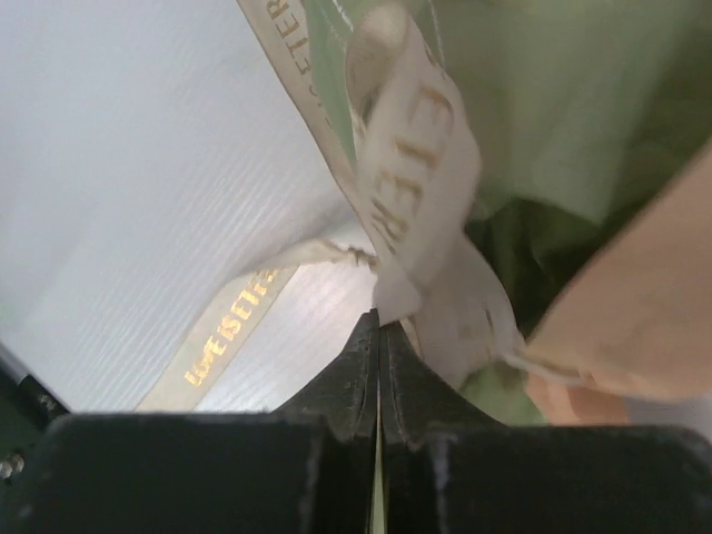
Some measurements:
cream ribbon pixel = (414, 167)
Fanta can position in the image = No Fanta can in this image
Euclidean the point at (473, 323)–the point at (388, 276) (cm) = 2.9
